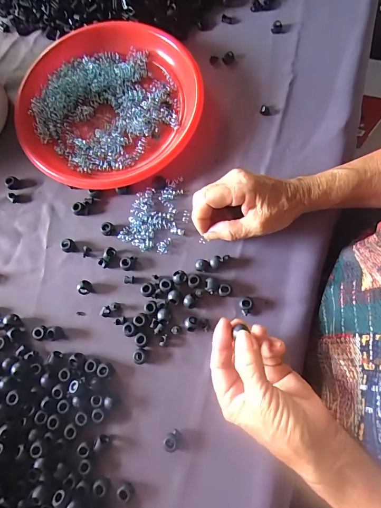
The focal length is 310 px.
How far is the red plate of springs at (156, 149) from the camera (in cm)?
38.2
